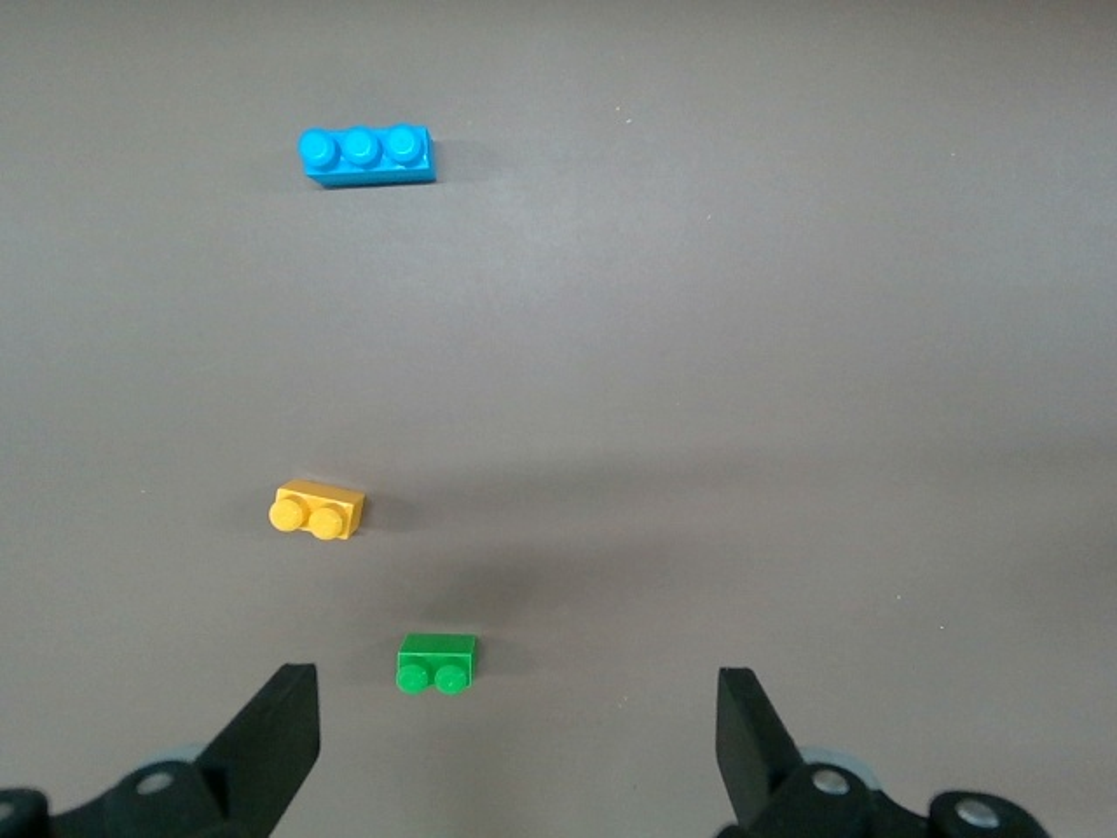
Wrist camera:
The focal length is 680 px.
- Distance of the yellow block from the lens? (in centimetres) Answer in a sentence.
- It's roughly 53.6 cm from the lens.
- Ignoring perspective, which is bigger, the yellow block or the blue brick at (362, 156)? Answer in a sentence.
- The blue brick is physically larger.
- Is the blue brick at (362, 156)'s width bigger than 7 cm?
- no
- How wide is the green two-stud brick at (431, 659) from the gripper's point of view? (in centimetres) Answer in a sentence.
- It measures about 6.2 cm.
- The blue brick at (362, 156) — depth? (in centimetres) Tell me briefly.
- Looks like 50.2 cm.
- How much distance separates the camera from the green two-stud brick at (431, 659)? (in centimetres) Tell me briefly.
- Close to 57.0 cm.
